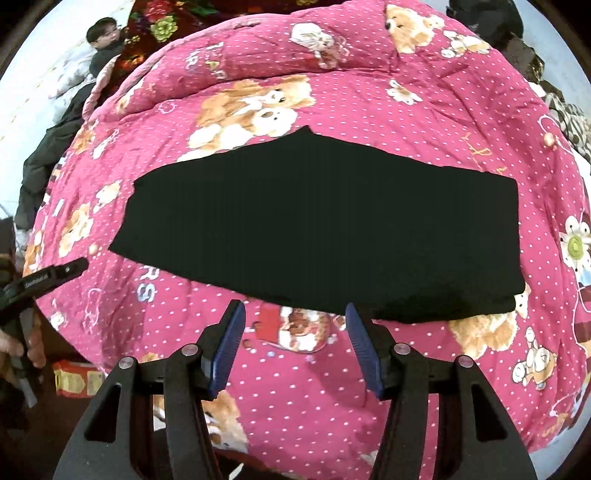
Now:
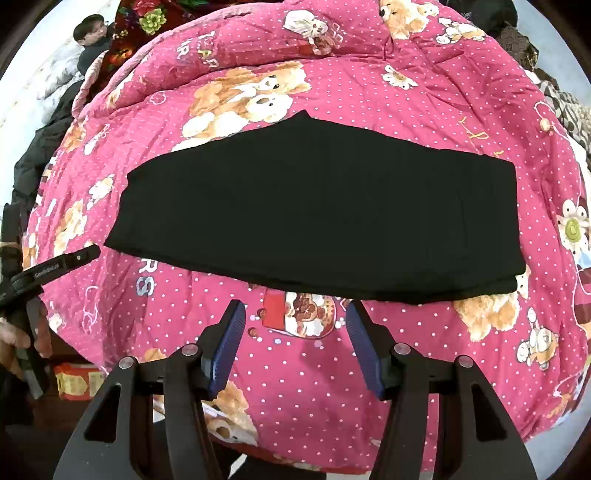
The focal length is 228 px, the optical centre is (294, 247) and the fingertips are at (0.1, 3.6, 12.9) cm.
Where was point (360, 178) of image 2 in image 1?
[359, 196]
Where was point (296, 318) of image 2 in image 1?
[290, 332]
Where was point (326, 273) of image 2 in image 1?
[322, 289]
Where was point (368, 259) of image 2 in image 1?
[364, 276]
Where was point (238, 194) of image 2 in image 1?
[240, 208]
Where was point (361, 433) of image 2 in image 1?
[349, 447]
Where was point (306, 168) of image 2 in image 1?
[307, 184]
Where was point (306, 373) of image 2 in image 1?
[297, 386]
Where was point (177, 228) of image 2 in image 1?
[179, 238]
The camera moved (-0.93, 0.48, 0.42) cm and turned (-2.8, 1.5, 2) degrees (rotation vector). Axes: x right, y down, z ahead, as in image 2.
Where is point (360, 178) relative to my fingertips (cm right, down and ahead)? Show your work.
Match in image 1: (359, 196)
Lens distortion: small
Corrected for the turn = (359, 196) rotated by (2.8, -1.5, -2) degrees = (351, 182)
Parallax in x = 351 − 360 = -9 px, too small to triangulate
Depth by eye ≈ 24.0 cm
Right of the camera ≈ 7.4 cm
Down from the camera ≈ -7.7 cm
Offset = (right, down, depth) − fingertips = (7.4, -7.7, 24.0) − (0.1, 3.6, 12.9) = (7.3, -11.3, 11.1) cm
Between the fingers? no
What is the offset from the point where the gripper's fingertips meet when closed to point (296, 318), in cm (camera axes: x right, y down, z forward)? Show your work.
Match in image 1: (290, 332)
Lens distortion: small
Corrected for the turn = (290, 332) rotated by (2.8, -1.5, -2) degrees = (287, 320)
Parallax in x = 287 − 296 = -9 px, too small to triangulate
Depth by eye ≈ 22.2 cm
Right of the camera ≈ 0.3 cm
Down from the camera ≈ 7.2 cm
Offset = (right, down, depth) − fingertips = (0.3, 7.2, 22.2) − (0.1, 3.6, 12.9) = (0.2, 3.6, 9.3) cm
Between the fingers? no
